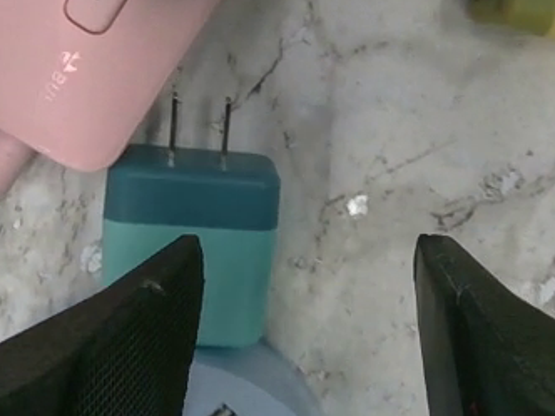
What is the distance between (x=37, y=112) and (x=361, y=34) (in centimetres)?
8.5

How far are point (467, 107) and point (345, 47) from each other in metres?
0.039

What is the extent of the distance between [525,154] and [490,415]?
0.469ft

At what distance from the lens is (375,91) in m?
0.197

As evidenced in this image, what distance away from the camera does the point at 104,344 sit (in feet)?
0.301

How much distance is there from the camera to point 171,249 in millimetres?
135

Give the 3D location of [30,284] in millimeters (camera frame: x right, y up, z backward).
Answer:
(-65, -20, -202)

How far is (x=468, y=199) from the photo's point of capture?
0.684 feet

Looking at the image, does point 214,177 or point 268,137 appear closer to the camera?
point 214,177

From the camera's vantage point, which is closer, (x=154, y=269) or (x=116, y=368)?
(x=116, y=368)

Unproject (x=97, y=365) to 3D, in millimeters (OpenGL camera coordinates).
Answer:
(-20, -18, -87)

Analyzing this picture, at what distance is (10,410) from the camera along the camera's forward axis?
0.067 m

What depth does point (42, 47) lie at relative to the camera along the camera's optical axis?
15.9cm

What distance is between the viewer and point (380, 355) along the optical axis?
0.717 feet

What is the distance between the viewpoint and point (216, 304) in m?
0.181

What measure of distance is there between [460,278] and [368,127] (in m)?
0.093

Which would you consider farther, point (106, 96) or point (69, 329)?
point (106, 96)

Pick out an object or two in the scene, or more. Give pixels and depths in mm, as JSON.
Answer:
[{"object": "loose teal plug", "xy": [236, 256], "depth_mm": 177}]
